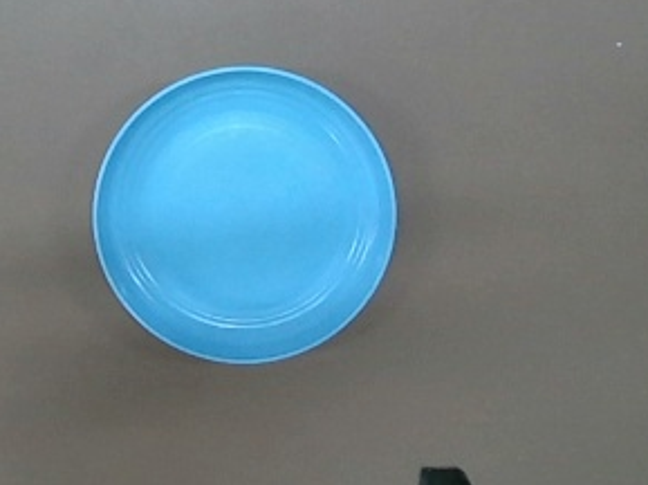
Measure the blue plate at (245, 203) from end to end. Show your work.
True size ≈ 19.7 cm
Edge pixels: (93, 215), (395, 215)
Apparent size = 395 - 93 = 302 px
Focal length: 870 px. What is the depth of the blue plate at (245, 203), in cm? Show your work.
Depth = focal length · true size / apparent size = 870 · 19.7 / 302 = 56.8 cm
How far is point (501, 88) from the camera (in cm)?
58.3
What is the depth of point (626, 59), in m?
0.58
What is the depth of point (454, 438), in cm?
61.5
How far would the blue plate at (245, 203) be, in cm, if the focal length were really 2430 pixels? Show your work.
Depth = focal length · true size / apparent size = 2430 · 19.7 / 302 = 158.5 cm
